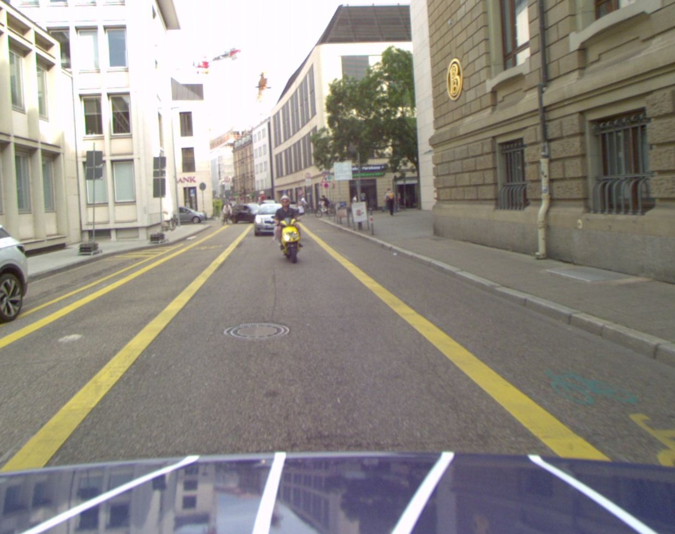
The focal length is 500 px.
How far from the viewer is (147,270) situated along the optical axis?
13.0m

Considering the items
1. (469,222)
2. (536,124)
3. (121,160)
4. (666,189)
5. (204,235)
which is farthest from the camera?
(204,235)

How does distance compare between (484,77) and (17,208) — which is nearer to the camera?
(484,77)

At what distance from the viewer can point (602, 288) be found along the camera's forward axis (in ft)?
28.7

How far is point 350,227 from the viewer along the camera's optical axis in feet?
82.9

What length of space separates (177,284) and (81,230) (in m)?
14.6

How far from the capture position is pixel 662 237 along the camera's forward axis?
296 inches

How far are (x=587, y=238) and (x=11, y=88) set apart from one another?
1804 cm

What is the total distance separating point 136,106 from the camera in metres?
21.8

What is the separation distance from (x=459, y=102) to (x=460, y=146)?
1250 mm

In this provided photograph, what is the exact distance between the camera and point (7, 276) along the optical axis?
6.91m

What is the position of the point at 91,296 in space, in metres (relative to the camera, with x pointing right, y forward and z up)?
(-5.03, 9.60, -0.60)

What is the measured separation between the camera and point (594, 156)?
9.02 meters

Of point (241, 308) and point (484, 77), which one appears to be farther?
point (484, 77)

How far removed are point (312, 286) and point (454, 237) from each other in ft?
23.5

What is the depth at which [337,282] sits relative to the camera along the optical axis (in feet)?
33.3

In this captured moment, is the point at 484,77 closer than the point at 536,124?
No

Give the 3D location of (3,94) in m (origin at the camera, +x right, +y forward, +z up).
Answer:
(-11.26, 14.80, 5.71)

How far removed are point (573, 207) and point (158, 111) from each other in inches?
956

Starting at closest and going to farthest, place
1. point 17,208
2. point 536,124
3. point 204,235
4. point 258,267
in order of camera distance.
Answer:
point 536,124 → point 258,267 → point 17,208 → point 204,235

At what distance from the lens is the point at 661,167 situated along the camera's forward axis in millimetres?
7416

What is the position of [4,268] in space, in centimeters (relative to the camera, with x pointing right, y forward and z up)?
(-502, 692, -3)

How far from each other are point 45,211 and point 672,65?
1922 cm
